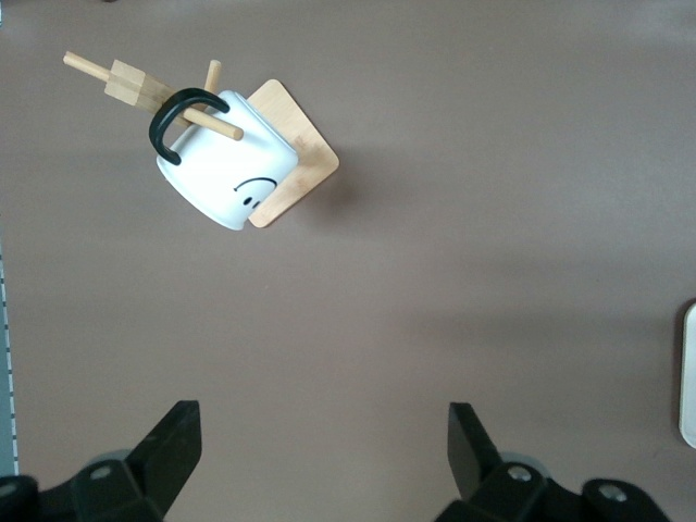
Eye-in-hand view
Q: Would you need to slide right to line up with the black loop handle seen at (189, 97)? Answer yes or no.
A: No
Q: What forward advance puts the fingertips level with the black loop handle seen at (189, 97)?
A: 6 inches
